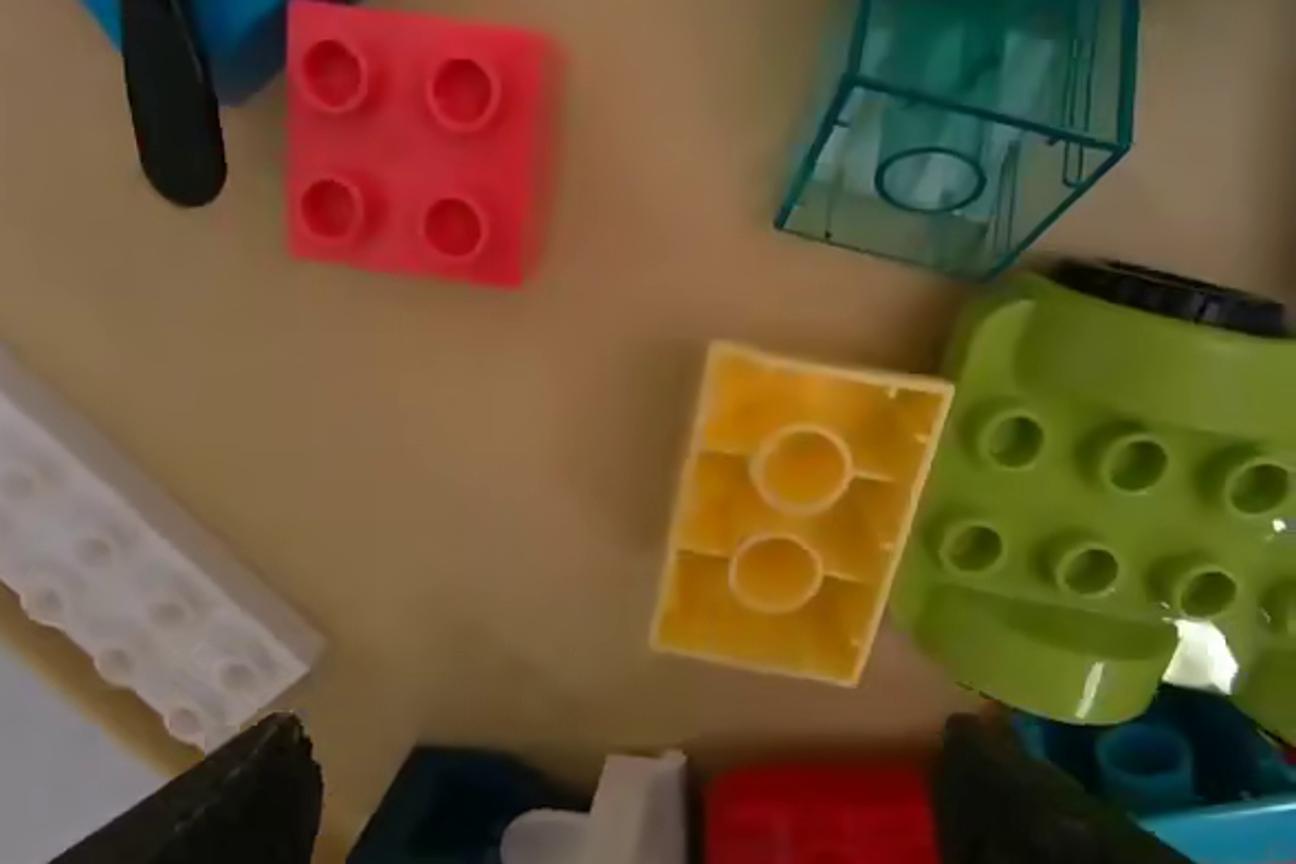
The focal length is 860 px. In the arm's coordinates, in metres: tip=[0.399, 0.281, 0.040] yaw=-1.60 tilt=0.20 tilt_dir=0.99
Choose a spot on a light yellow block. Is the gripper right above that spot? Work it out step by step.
Light yellow block: at (808, 456)
Going straight down, the gripper lands at: (655, 605)
Offset right in the image ≈ 0.020 m
Offset up in the image ≈ 0.024 m
Image right, in the arm's axes = (cos(yaw), sin(yaw)) = (cos(-1.60), sin(-1.60)) = (-0.029, -1.000)
Image up, in the arm's axes = (-sin(yaw), cos(yaw)) = (1.000, -0.029)
Move = offset right · image right + offset up · image up = 0.020 · (-0.029, -1.000) + 0.024 · (1.000, -0.029) = (0.023, -0.021) m
Goal = tip + move = (0.399, 0.281) + (0.023, -0.021) = (0.422, 0.260) m
Length of the move = √(0.023² + (-0.021)²) = 0.031 m
Lined up (within 0.02 m)? 0.031 ≥ 0.02, so no
